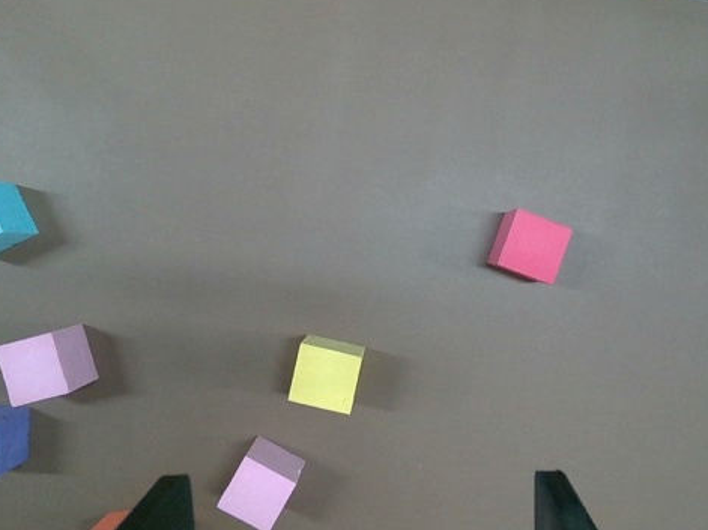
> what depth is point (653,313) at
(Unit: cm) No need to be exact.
61 cm.
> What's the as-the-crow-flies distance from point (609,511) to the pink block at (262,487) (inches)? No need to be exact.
15 in.
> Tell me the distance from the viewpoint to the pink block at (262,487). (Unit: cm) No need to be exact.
58 cm.
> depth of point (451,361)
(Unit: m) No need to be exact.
0.63 m.
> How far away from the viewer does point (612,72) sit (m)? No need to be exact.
0.60 m.
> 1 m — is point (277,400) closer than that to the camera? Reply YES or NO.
YES.
